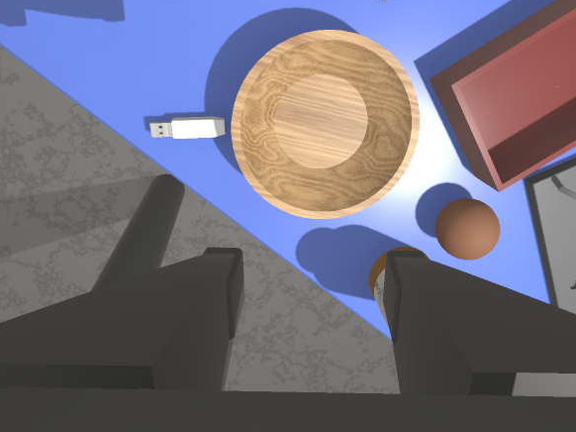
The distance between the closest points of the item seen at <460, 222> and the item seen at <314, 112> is 4.6 cm.
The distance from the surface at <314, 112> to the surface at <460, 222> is 11.4 cm.
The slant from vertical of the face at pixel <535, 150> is 0°.
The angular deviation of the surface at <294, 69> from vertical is 45°.
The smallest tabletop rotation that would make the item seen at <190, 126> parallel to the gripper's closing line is 1°.
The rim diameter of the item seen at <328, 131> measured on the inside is 9.7 cm.
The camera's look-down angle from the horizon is 66°.
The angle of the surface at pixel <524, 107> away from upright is 90°.
